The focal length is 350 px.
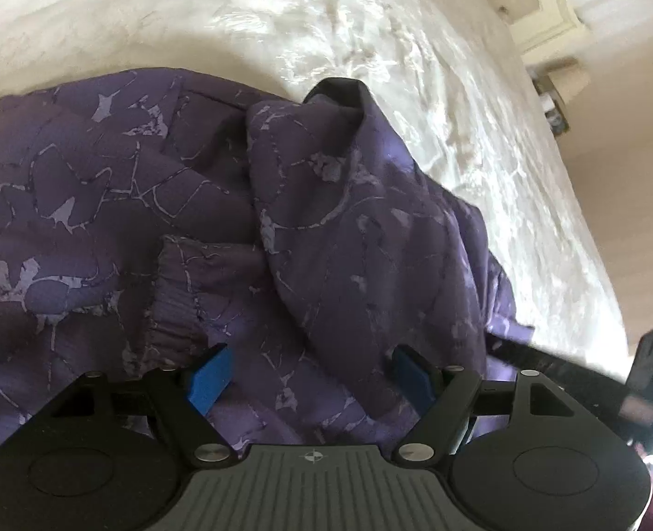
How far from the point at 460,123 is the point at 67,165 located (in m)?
0.50

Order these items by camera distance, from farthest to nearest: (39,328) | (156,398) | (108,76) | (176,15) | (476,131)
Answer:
(476,131), (176,15), (108,76), (39,328), (156,398)

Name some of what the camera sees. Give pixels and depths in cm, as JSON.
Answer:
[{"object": "purple garment", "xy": [233, 221], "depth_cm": 17.4}, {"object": "white bedspread", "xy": [363, 41], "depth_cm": 36.4}]

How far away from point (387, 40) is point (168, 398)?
1.641 ft

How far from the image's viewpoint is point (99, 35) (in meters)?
0.16

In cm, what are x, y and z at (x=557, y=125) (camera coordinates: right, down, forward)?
(126.7, -77.1, 145.0)

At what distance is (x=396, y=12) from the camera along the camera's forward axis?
0.46 m

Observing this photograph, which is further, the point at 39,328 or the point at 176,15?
the point at 176,15

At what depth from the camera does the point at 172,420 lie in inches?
2.73

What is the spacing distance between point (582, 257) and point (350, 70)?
653 millimetres

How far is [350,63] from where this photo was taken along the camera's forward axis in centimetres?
33.2

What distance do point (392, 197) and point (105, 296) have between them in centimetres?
14.4

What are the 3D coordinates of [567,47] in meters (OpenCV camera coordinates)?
(1.153, -1.045, 1.074)

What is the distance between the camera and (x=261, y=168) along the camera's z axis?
16.8 centimetres

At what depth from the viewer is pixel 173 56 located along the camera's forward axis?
0.20 m

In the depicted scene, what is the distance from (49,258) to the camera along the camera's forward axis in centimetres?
11.0

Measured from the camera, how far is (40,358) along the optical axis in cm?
10.4

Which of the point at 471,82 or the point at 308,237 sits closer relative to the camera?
the point at 308,237
